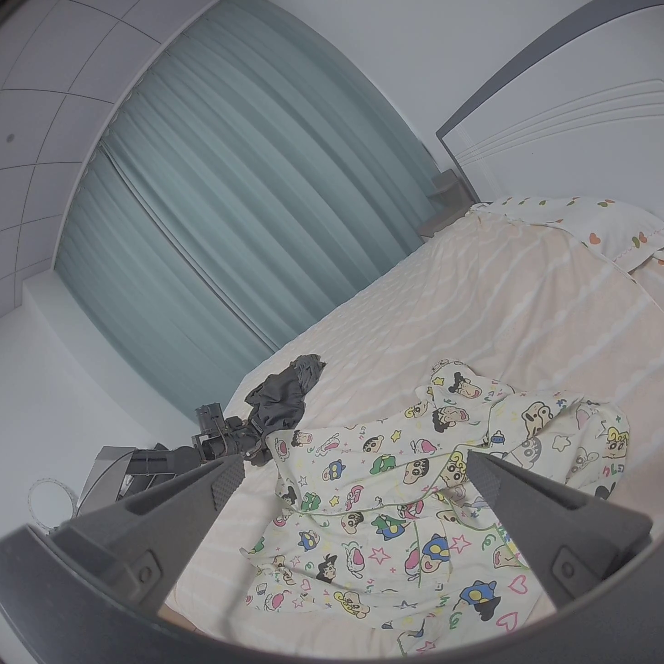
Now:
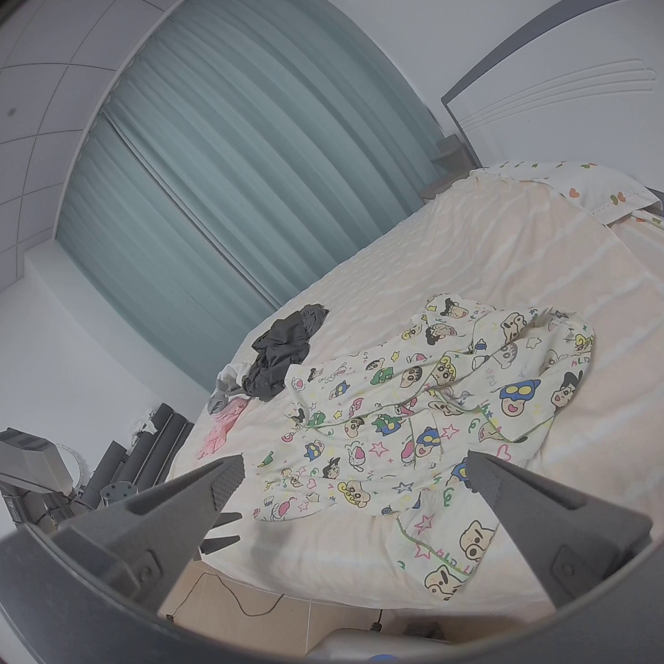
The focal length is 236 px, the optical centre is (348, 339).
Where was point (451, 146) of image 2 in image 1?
[448, 181]
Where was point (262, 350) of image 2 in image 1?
[255, 407]
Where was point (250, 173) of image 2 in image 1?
[245, 214]
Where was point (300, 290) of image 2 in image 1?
[297, 333]
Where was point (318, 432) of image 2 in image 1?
[313, 521]
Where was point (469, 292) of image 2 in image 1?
[481, 361]
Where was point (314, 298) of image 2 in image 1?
[311, 346]
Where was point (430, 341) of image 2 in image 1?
[438, 428]
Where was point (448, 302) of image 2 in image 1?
[458, 376]
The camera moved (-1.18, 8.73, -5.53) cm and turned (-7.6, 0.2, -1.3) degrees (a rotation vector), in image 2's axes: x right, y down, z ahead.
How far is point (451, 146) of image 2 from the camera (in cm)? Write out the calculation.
Match in image 1: (448, 181)
Lens distortion: too large to triangulate
Depth: about 106.3 cm
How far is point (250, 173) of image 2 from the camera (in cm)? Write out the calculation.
Match in image 1: (245, 214)
Lens distortion: too large to triangulate
Depth: about 131.4 cm
